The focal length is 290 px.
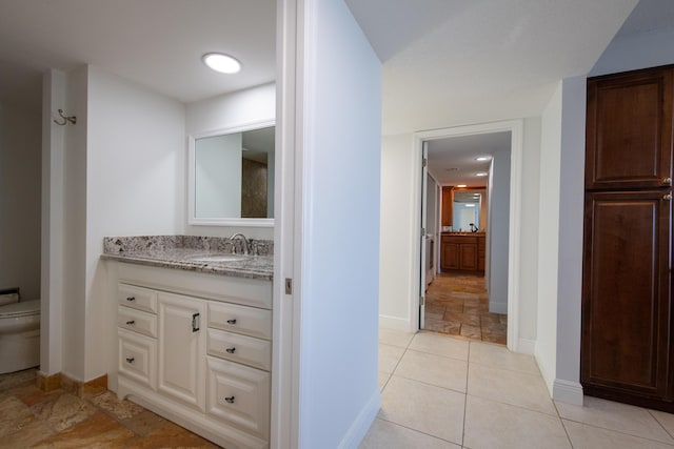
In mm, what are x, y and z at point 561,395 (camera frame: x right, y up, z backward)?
(1397, -1066, -1805)

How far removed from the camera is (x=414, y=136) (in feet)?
9.66

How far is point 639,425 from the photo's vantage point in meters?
1.60

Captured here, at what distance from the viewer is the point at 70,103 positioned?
1936mm

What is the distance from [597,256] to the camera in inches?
70.7

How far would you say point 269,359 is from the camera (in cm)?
128

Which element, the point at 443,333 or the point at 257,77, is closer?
the point at 257,77

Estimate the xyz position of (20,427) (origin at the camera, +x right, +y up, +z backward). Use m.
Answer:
(-1.69, -1.09, -1.55)

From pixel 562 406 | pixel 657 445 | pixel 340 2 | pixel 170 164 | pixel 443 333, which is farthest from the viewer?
pixel 443 333

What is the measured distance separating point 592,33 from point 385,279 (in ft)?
7.79

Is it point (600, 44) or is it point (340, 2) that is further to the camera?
point (600, 44)

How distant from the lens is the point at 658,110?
1.67 metres

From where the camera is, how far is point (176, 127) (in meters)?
2.39

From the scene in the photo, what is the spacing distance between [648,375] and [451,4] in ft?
7.65

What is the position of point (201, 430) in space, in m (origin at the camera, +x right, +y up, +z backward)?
(-0.69, -1.06, -1.49)

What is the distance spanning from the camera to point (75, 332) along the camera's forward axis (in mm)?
1900

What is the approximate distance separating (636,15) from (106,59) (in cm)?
309

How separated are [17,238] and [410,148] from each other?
148 inches

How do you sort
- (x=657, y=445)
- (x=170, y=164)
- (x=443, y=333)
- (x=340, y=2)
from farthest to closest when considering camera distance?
(x=443, y=333) → (x=170, y=164) → (x=657, y=445) → (x=340, y=2)

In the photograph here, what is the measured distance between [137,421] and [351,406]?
121 cm

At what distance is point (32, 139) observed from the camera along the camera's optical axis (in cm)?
270

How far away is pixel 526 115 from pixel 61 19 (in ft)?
10.4

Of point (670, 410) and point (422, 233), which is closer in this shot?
point (670, 410)
